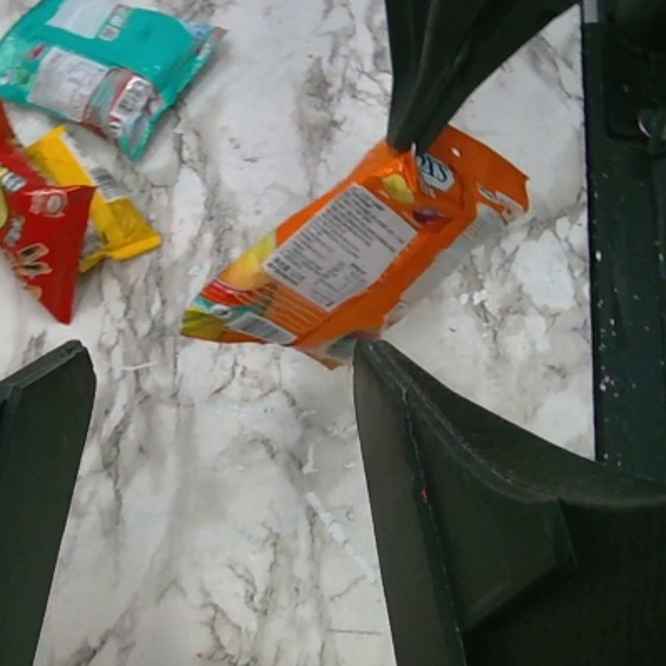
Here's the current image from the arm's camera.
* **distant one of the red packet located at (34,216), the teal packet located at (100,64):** the teal packet
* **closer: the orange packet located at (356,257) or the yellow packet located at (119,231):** the orange packet
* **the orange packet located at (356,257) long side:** 14.8 cm
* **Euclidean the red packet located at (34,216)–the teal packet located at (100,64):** 16.2 cm
